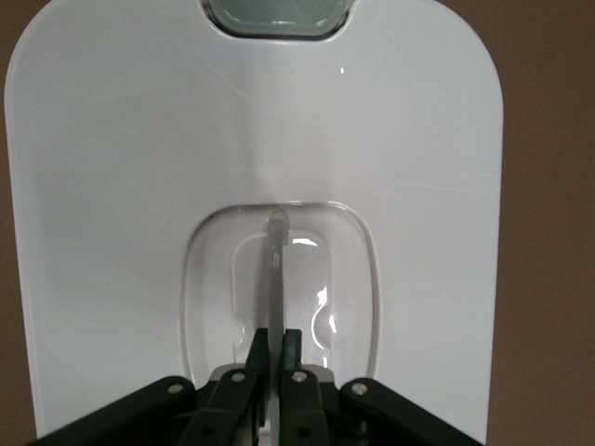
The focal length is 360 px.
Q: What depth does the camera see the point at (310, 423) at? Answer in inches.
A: about 3.5 inches
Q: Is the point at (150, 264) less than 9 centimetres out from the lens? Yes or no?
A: no
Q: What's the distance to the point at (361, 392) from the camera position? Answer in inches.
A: about 4.2 inches
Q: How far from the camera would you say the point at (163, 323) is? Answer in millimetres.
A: about 177 millimetres
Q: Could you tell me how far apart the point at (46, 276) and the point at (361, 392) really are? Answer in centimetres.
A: about 15.2 centimetres
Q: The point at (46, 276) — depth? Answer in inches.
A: about 6.6 inches
